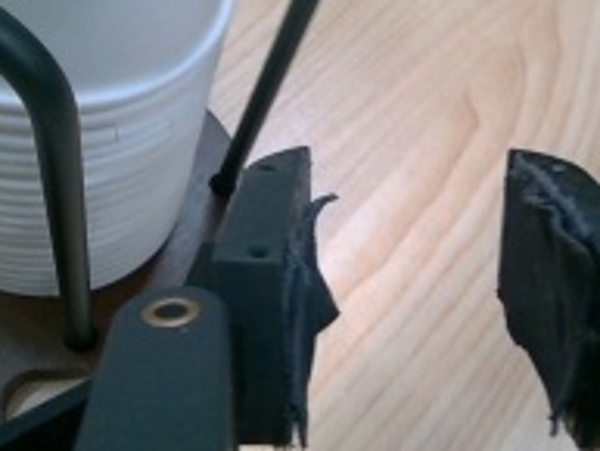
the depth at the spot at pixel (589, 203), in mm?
87 millimeters
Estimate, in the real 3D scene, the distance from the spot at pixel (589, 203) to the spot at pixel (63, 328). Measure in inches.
5.6 inches
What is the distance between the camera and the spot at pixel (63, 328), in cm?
18.5 centimeters
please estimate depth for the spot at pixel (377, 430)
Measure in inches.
8.1 inches
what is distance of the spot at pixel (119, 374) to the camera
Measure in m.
0.066 meters
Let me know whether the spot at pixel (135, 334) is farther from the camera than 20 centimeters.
no
